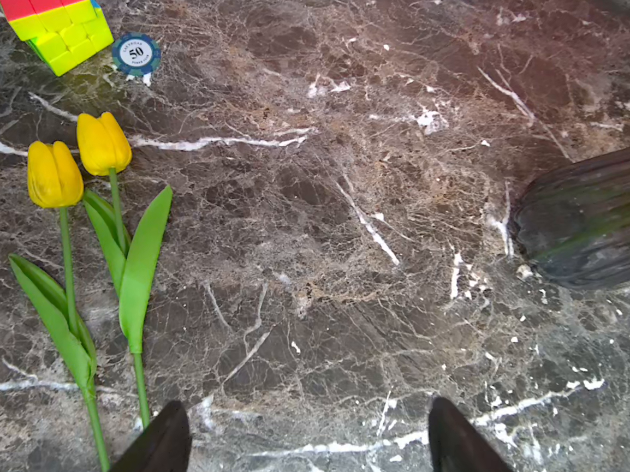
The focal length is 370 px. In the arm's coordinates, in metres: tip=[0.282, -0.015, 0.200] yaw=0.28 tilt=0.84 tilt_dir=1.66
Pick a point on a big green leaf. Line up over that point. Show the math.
Big green leaf: pixel (43, 291)
Spot straight below the gripper: (252, 375)
Offset right in the picture ≈ -0.146 m
Offset up in the picture ≈ 0.051 m
Picture right, in the arm's axes = (cos(yaw), sin(yaw)) = (cos(0.28), sin(0.28)) = (0.961, 0.276)
Picture up, in the arm's axes = (-sin(yaw), cos(yaw)) = (-0.276, 0.961)
Move = offset right × picture right + offset up × picture up = -0.146 × (0.961, 0.276) + 0.051 × (-0.276, 0.961) = (-0.154, 0.009) m
New position = tip + move = (0.282, -0.015) + (-0.154, 0.009) = (0.128, -0.006) m
Distance to move = √((-0.154)² + 0.009²) = 0.154 m
Lined up before moving (within 0.02 m)? 0.154 ≥ 0.02, so no
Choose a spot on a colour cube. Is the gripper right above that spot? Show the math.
Colour cube: pixel (54, 16)
Spot straight below the gripper: (252, 375)
Offset right in the picture ≈ -0.158 m
Offset up in the picture ≈ 0.230 m
Picture right, in the arm's axes = (cos(yaw), sin(yaw)) = (cos(0.28), sin(0.28)) = (0.961, 0.276)
Picture up, in the arm's axes = (-sin(yaw), cos(yaw)) = (-0.276, 0.961)
Move = offset right × picture right + offset up × picture up = -0.158 × (0.961, 0.276) + 0.230 × (-0.276, 0.961) = (-0.215, 0.177) m
New position = tip + move = (0.282, -0.015) + (-0.215, 0.177) = (0.067, 0.162) m
Distance to move = √((-0.215)² + 0.177²) = 0.278 m
Lined up (within 0.02 m)? 0.278 ≥ 0.02, so no
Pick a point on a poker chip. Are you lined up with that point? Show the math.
Poker chip: pixel (135, 50)
Spot straight below the gripper: (252, 375)
Offset right in the picture ≈ -0.115 m
Offset up in the picture ≈ 0.248 m
Picture right, in the arm's axes = (cos(yaw), sin(yaw)) = (cos(0.28), sin(0.28)) = (0.961, 0.276)
Picture up, in the arm's axes = (-sin(yaw), cos(yaw)) = (-0.276, 0.961)
Move = offset right × picture right + offset up × picture up = -0.115 × (0.961, 0.276) + 0.248 × (-0.276, 0.961) = (-0.179, 0.207) m
New position = tip + move = (0.282, -0.015) + (-0.179, 0.207) = (0.103, 0.192) m
Distance to move = √((-0.179)² + 0.207²) = 0.274 m
Lined up (within 0.02 m)? 0.274 ≥ 0.02, so no
